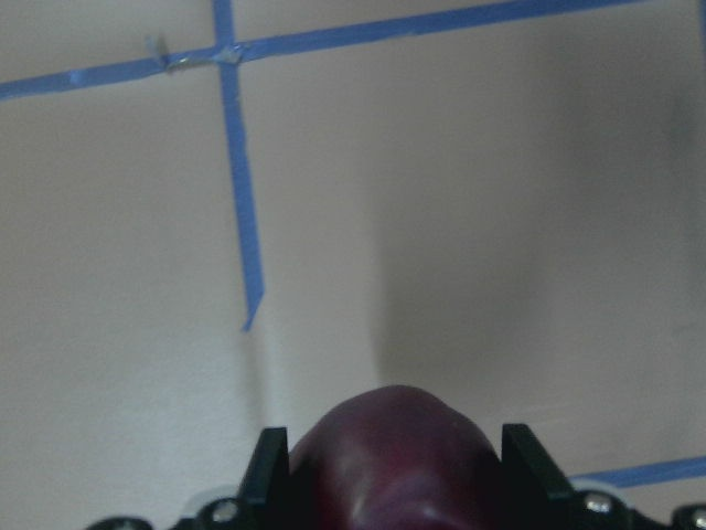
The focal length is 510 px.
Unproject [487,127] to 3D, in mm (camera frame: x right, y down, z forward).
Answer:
(66, -68, 256)

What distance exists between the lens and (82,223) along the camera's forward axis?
259 mm

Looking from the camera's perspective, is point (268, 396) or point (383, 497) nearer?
point (383, 497)

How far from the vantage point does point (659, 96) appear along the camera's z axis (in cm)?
25.4

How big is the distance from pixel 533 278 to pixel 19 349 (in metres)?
0.262

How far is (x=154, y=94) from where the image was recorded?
258 mm

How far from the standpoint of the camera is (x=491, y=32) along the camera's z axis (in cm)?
25.5

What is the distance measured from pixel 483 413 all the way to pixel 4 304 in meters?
0.249

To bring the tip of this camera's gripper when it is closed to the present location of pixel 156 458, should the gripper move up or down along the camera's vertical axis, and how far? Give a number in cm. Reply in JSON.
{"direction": "down", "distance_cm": 4.0}

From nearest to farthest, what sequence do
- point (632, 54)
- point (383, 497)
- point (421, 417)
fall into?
1. point (383, 497)
2. point (421, 417)
3. point (632, 54)

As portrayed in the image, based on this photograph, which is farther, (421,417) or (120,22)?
(120,22)

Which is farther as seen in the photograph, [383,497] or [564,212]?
[564,212]

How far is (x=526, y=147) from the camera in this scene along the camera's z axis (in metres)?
0.255

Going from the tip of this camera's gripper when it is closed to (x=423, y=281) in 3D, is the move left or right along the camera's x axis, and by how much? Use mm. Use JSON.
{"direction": "right", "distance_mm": 22}

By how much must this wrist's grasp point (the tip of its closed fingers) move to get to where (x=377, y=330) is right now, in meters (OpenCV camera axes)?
(0.000, -0.025, 0.097)

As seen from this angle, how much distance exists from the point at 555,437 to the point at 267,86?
227mm

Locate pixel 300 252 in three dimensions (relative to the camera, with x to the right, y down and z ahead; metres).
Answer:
(-0.027, -0.006, 0.258)

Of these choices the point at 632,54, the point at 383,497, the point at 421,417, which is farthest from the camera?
the point at 632,54

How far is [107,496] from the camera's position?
260 mm

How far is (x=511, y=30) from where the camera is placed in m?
0.255

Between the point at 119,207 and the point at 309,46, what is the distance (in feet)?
0.409

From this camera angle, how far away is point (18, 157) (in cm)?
25.9

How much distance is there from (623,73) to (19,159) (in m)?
0.307

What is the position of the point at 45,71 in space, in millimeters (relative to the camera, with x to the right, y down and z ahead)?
(-157, -98, 259)

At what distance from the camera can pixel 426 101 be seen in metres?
0.256

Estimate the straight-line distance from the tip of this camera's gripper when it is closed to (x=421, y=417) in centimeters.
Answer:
1.3

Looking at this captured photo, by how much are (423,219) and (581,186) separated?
8.1cm
